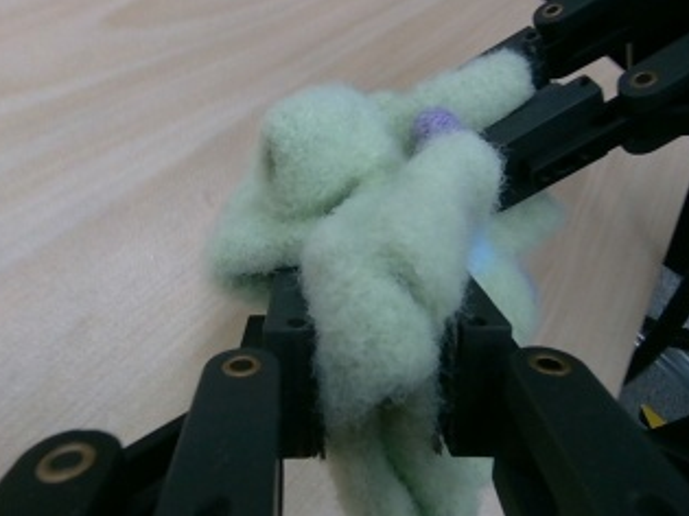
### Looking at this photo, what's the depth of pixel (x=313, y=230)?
0.086 meters

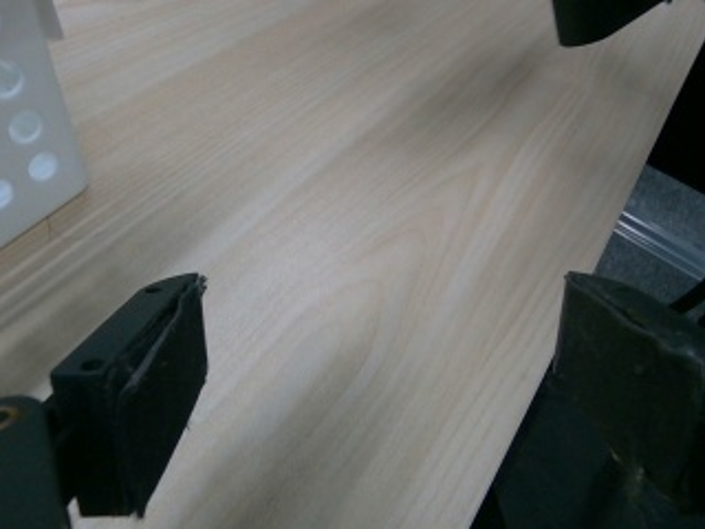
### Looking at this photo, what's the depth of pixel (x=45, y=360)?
0.130 meters

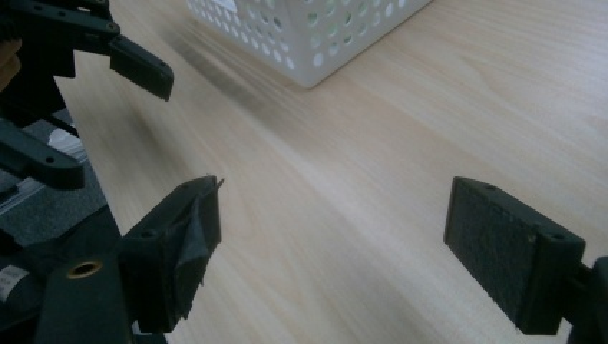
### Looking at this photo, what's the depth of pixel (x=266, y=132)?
0.221 meters

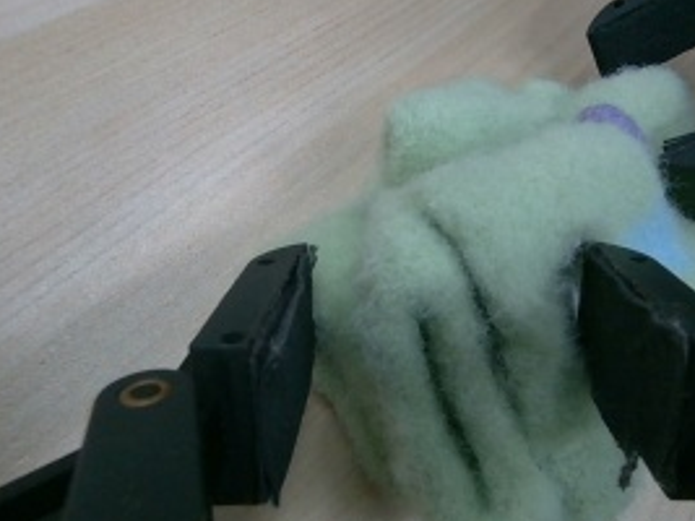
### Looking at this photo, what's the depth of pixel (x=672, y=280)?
0.076 meters

